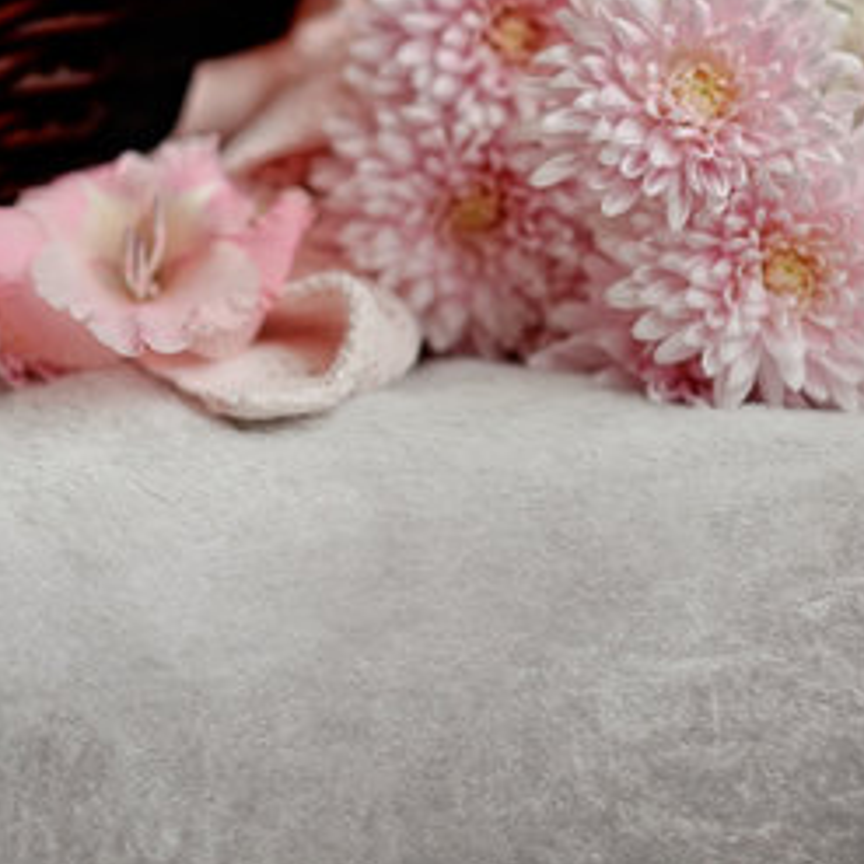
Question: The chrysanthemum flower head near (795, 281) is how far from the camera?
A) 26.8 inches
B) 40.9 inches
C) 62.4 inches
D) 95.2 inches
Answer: A

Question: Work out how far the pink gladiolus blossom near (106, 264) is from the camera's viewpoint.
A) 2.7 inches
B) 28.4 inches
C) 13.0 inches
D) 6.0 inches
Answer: B

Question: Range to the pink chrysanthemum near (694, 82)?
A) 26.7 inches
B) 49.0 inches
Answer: A

